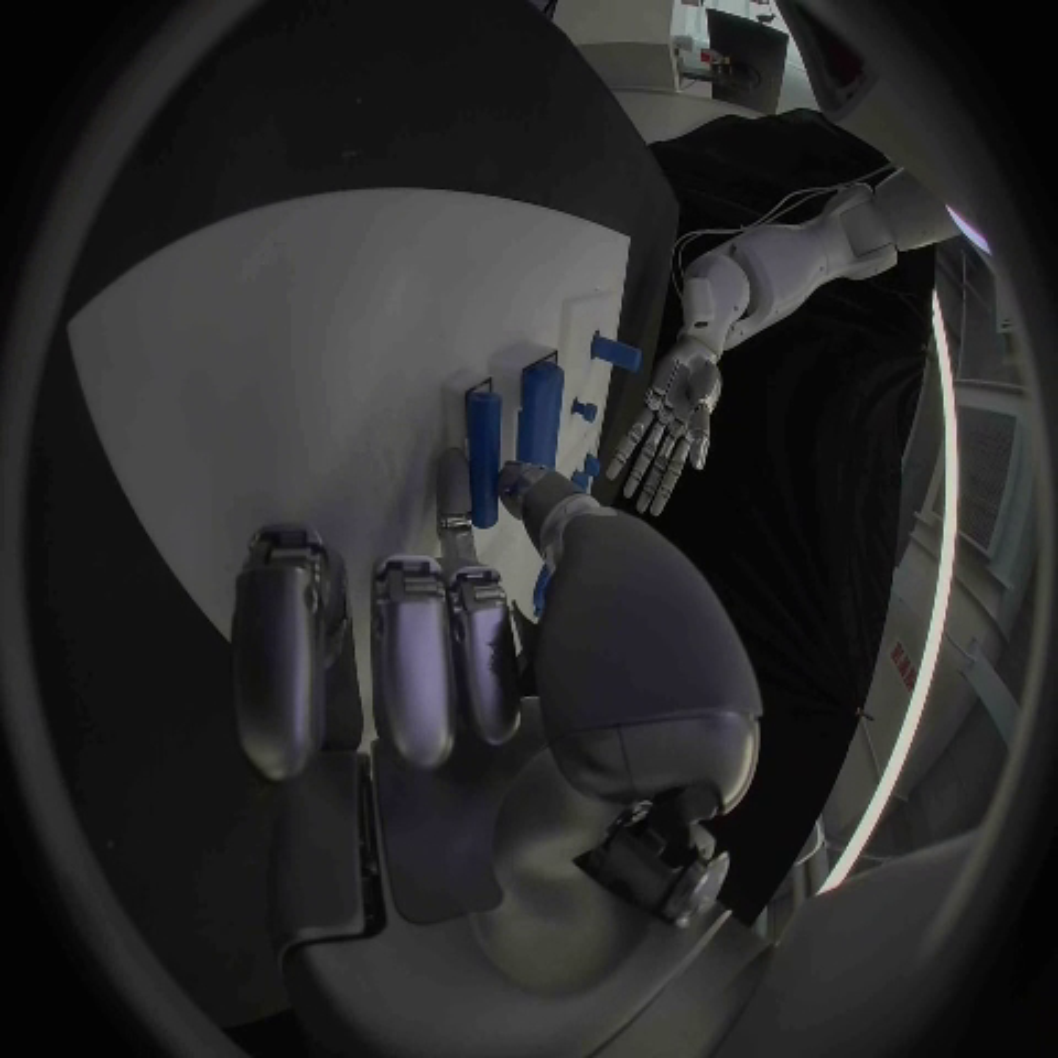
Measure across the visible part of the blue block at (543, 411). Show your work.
Actual size ≈ 2.1 cm
Edges: (521, 410), (561, 412)
Size in pixels = sqrt((561 - 521)^2 + (412 - 410)^2) = 40 px
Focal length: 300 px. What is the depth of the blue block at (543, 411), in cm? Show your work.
Distance from the camera = focal length * actual size / size in pixels = 300 * 2.1 / 40 = 15.8 cm
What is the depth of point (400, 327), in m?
0.091
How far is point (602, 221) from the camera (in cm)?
19.6
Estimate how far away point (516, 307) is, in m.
0.141
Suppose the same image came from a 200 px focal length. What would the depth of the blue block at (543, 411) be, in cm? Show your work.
Distance from the camera = focal length * actual size / size in pixels = 200 * 2.1 / 40 = 10.5 cm
